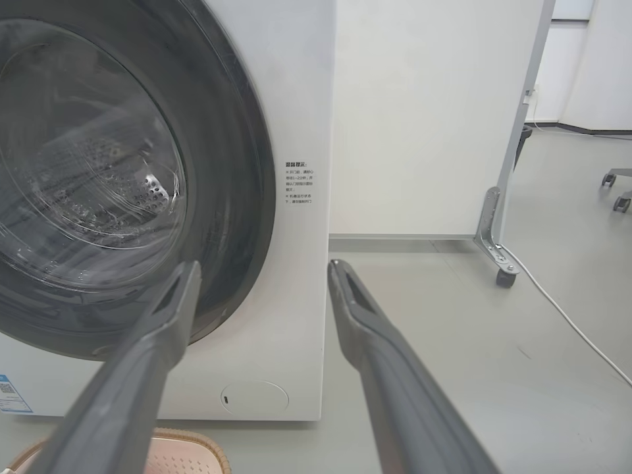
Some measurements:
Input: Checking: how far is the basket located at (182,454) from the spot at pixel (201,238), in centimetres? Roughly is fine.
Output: around 31 cm
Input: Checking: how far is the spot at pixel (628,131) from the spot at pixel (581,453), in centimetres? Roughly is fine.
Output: around 326 cm
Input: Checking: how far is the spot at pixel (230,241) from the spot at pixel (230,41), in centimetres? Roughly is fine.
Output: around 19 cm
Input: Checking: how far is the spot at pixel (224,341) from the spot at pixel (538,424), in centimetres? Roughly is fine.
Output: around 60 cm
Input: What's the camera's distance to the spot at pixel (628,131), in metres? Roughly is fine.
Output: around 2.82 m
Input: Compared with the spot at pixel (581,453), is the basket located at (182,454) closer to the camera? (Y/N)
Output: Y
